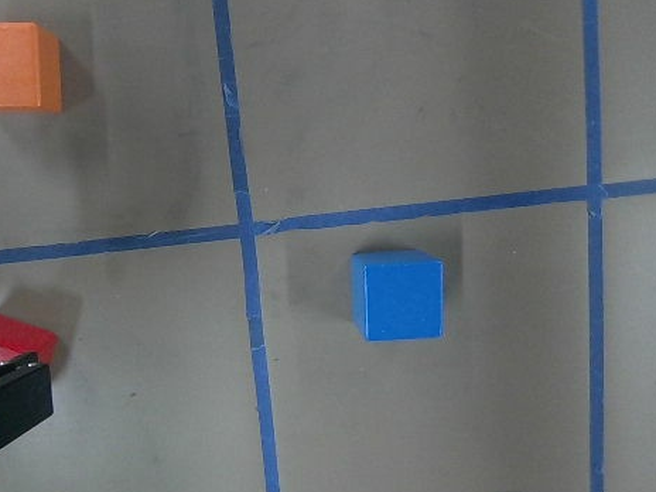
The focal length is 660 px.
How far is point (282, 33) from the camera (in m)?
0.429
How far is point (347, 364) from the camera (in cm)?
46.8
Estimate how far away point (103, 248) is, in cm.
45.5
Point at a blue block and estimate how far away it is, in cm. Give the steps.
Location: (396, 286)
Edges: (397, 250), (397, 340)
Apparent span = 340 - 250 = 90 px
Actual span ≈ 6.0 cm
Distance from the camera = focal length × actual span / apparent span = 660 × 6.0 / 90 = 44.0 cm
